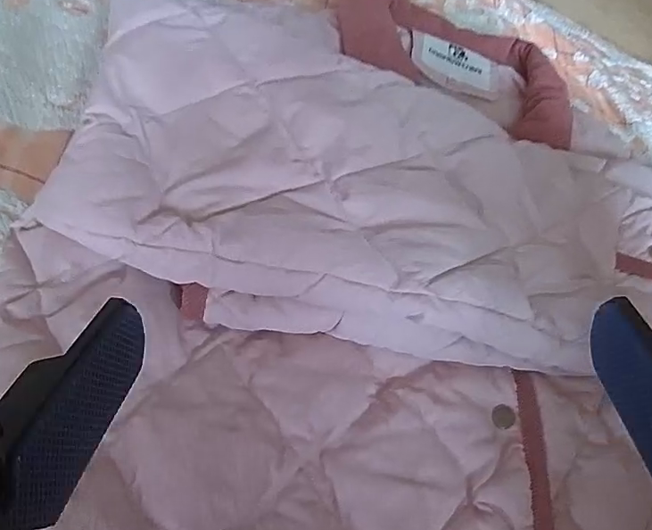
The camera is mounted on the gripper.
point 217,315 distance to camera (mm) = 257
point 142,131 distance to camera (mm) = 267
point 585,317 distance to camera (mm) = 305
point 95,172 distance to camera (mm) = 249
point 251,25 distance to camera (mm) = 319
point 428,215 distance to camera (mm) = 284
